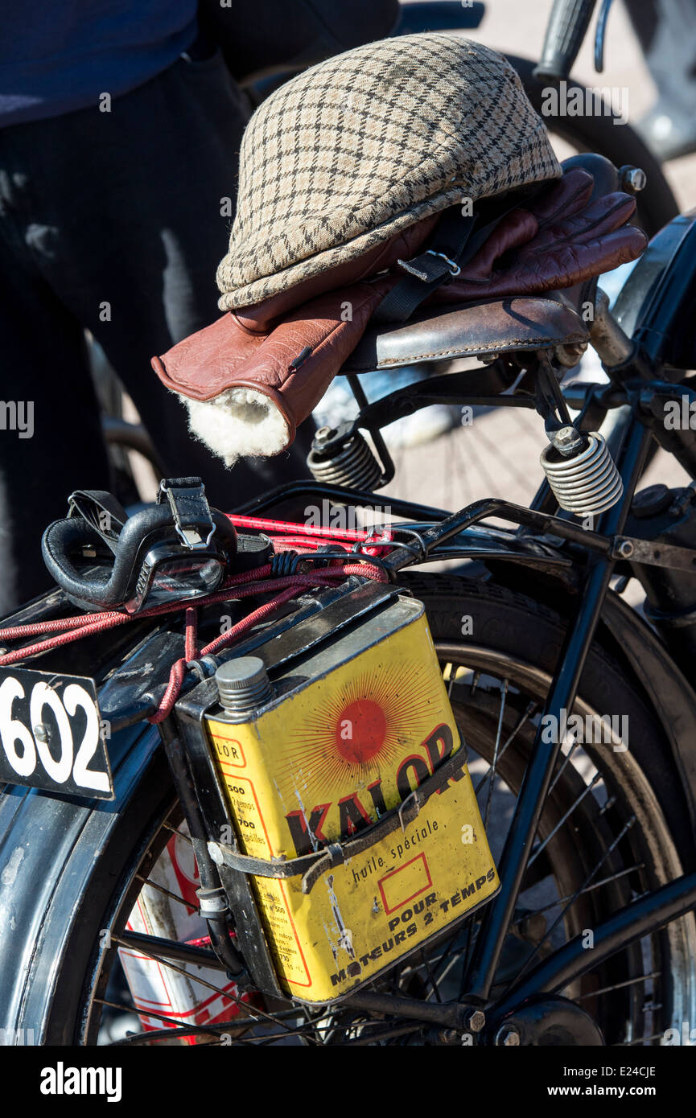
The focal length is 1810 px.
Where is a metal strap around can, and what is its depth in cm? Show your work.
Location: (345, 846)
Edge pixels: (231, 869), (466, 762)
Apparent size = sqrt((466 - 231)^2 + (869 - 762)^2) = 258 px
Actual size ≈ 15.5 cm
Depth = focal length * actual size / apparent size = 1810 * 15.5 / 258 = 108.7 cm
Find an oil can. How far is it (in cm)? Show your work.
Location: (343, 791)
Edge pixels: (339, 633), (363, 982)
Apparent size = sqrt((363 - 339)^2 + (982 - 633)^2) = 350 px
Actual size ≈ 21.1 cm
Depth = focal length * actual size / apparent size = 1810 * 21.1 / 350 = 109.1 cm
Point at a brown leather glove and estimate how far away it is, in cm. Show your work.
Location: (323, 326)
Edge pixels: (186, 400), (632, 199)
Apparent size = sqrt((632 - 186)^2 + (400 - 199)^2) = 489 px
Actual size ≈ 31.8 cm
Depth = focal length * actual size / apparent size = 1810 * 31.8 / 489 = 117.7 cm
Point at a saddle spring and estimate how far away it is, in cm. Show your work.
Location: (583, 475)
Edge pixels: (556, 441), (610, 507)
Apparent size = sqrt((610 - 556)^2 + (507 - 441)^2) = 85 px
Actual size ≈ 5.7 cm
Depth = focal length * actual size / apparent size = 1810 * 5.7 / 85 = 121.4 cm
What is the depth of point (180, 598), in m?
1.15
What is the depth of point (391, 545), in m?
1.18
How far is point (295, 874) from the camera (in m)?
1.07
